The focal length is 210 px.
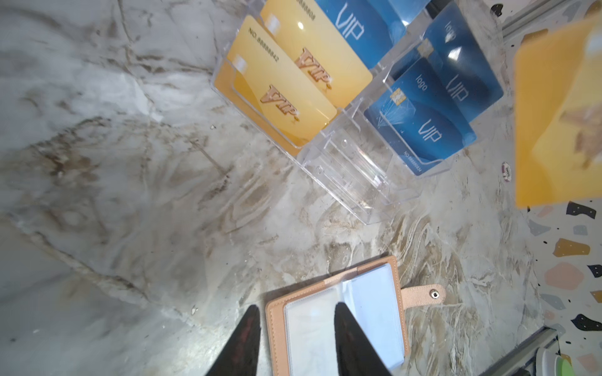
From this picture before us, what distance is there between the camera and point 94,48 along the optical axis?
13.6cm

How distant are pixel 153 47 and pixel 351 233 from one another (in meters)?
0.222

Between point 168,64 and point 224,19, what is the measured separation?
0.213ft

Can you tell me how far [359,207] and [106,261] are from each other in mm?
212

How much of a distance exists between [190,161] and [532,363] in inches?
26.84

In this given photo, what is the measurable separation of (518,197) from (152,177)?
22.7 centimetres

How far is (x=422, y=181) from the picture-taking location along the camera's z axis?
0.298m

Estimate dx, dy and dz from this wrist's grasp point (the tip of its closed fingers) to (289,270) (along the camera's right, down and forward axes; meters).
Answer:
(-0.006, 0.009, 0.091)

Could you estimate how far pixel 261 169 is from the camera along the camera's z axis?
0.597 ft

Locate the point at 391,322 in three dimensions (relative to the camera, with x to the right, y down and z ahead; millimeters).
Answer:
(100, 125, 226)

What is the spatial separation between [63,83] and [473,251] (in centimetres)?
50.6

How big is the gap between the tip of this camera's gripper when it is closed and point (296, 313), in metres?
0.087

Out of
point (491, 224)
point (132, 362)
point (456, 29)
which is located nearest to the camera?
point (132, 362)

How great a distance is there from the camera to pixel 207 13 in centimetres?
17.4

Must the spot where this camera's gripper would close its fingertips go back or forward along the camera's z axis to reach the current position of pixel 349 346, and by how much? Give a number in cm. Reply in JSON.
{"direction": "back", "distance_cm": 2.4}

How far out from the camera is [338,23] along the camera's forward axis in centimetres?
14.3

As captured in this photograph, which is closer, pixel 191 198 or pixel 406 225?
pixel 191 198

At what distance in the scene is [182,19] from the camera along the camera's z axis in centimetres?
16.4

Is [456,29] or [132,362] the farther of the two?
[456,29]

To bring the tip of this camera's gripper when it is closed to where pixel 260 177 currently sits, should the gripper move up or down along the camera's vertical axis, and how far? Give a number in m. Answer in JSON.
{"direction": "up", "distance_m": 0.067}

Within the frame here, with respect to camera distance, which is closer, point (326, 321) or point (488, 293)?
point (326, 321)

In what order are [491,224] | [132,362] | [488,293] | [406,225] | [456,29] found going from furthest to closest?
[491,224] → [488,293] → [406,225] → [456,29] → [132,362]

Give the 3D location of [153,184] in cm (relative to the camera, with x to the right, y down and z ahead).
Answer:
(-9.8, -0.8, 14.3)

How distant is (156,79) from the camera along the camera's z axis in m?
0.151

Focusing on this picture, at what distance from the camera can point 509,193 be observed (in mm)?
449

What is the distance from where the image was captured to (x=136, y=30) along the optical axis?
148mm

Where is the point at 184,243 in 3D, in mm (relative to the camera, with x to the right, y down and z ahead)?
(-79, 30, 148)
